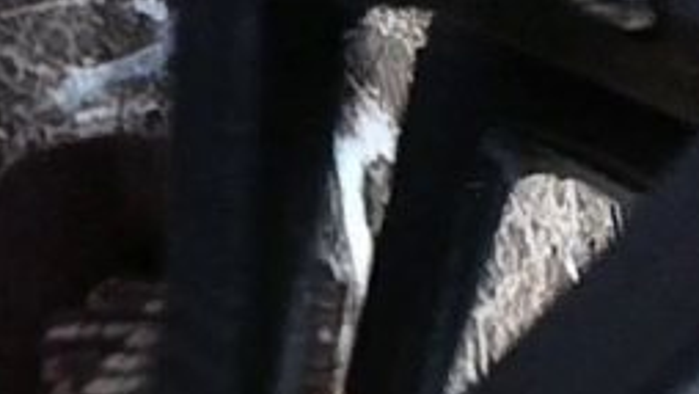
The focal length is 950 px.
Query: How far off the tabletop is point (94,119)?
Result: 0 mm
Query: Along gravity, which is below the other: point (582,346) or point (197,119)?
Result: point (197,119)
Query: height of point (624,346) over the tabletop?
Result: 64 mm
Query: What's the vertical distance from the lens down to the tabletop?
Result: 87 mm
